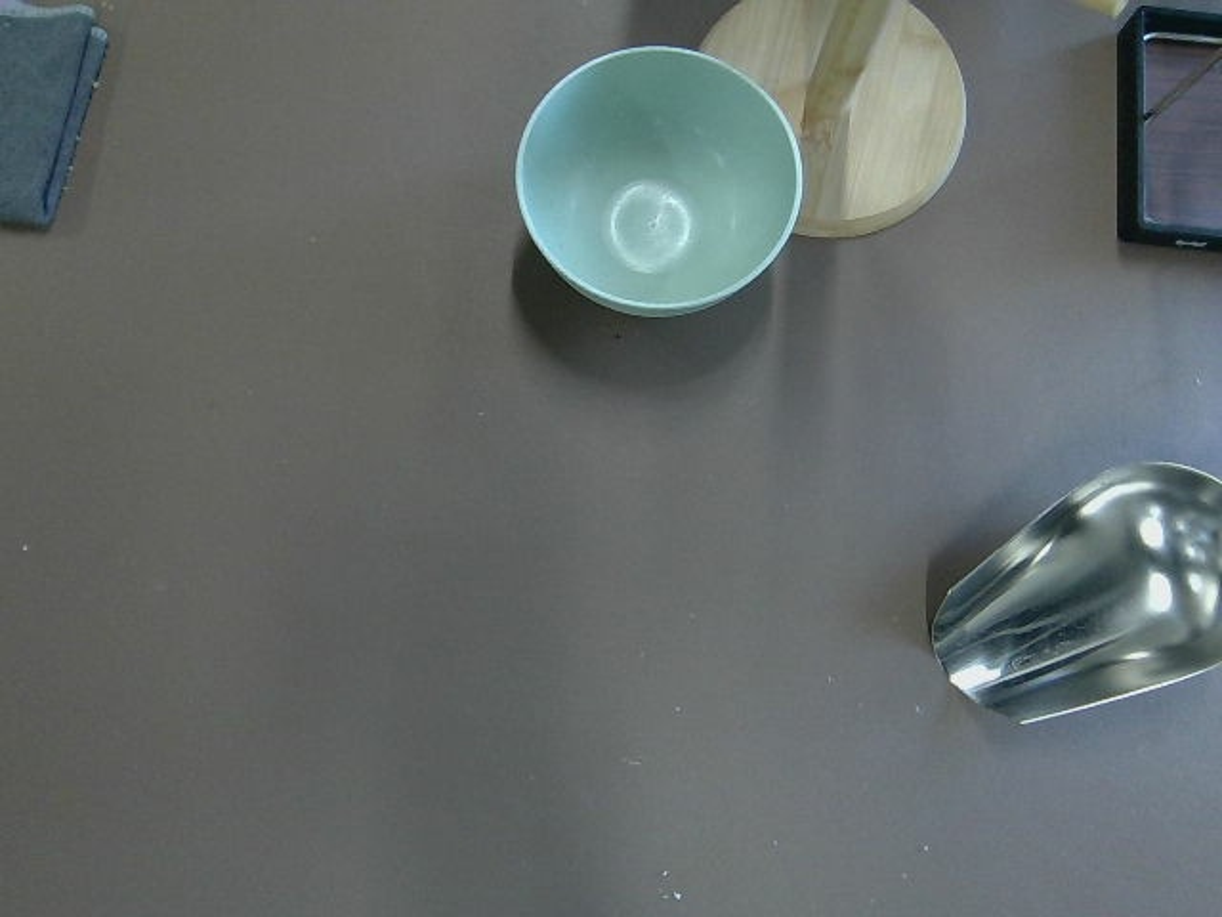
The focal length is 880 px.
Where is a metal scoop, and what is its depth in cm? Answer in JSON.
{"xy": [1093, 610], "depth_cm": 41.0}
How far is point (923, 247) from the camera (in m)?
0.472
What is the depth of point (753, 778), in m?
0.420
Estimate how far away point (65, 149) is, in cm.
47.0
